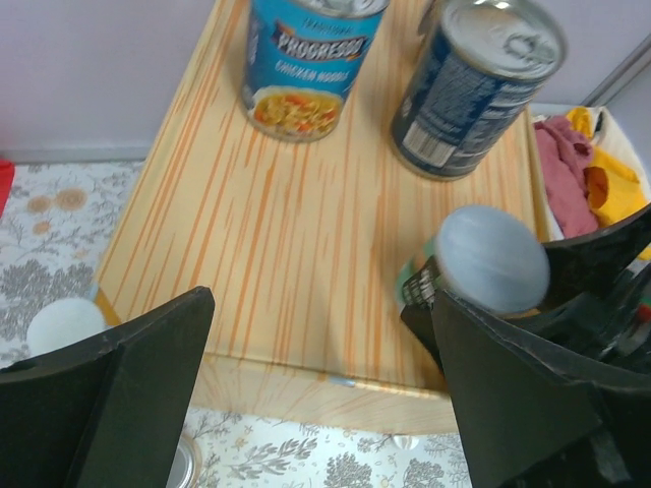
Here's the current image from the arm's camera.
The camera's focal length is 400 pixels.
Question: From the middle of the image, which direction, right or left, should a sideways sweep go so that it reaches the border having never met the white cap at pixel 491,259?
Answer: left

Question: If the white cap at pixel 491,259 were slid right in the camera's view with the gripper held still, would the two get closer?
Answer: no

